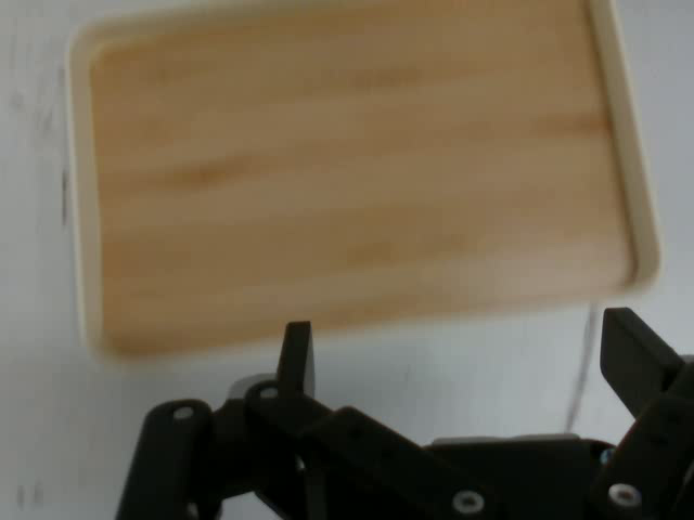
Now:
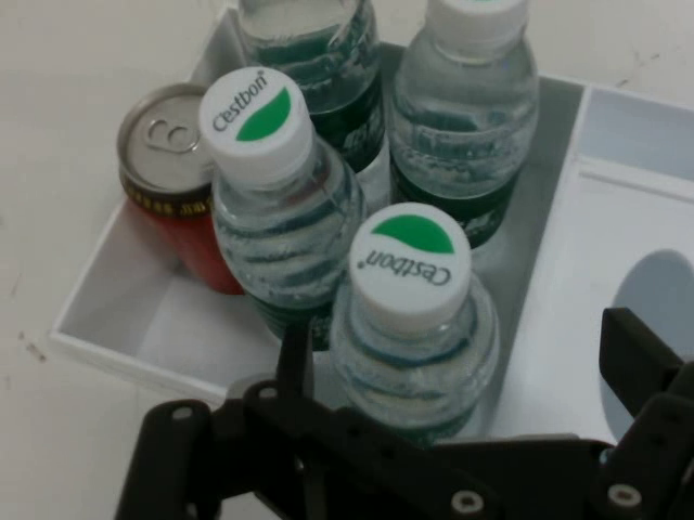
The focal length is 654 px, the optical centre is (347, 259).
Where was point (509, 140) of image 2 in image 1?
out of view
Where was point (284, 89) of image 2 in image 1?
out of view
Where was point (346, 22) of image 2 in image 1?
out of view
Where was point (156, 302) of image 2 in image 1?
out of view
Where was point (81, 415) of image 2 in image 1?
out of view
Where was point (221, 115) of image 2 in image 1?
out of view
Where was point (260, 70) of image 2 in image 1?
out of view
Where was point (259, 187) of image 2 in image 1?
out of view
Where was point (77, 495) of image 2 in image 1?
out of view
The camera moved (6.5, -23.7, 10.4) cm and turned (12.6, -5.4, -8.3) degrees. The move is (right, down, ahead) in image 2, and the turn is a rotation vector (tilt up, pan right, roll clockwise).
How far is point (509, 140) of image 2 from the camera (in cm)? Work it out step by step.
Same point in image 1: out of view, so can't triangulate
Estimated depth ≈ 24.3 cm
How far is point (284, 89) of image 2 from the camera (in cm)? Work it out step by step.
Same point in image 1: out of view, so can't triangulate
Estimated depth ≈ 19.4 cm
